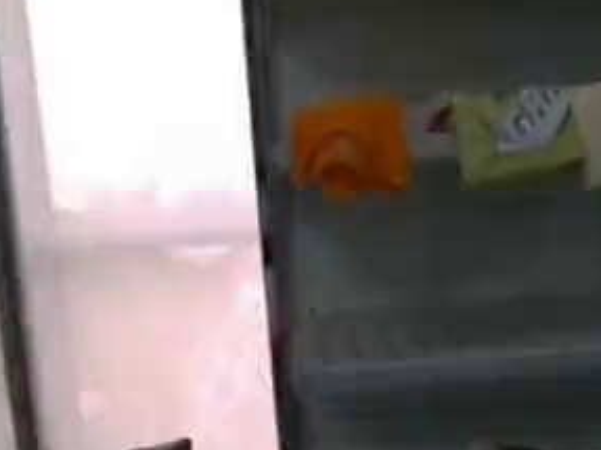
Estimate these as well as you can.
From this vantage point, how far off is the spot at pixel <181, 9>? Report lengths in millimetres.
From where the picture was taken, the spot at pixel <181, 9> is about 1652 mm away.

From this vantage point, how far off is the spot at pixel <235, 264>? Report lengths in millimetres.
From where the picture was taken, the spot at pixel <235, 264> is about 1684 mm away.

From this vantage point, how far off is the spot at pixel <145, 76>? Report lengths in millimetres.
From where the picture was taken, the spot at pixel <145, 76> is about 1671 mm away.

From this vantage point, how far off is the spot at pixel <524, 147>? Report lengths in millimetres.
From where the picture was taken, the spot at pixel <524, 147> is about 1096 mm away.

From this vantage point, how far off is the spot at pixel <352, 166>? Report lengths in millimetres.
From where the picture was taken, the spot at pixel <352, 166> is about 1081 mm away.

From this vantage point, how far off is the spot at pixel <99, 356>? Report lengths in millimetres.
From where the picture was taken, the spot at pixel <99, 356> is about 1729 mm away.

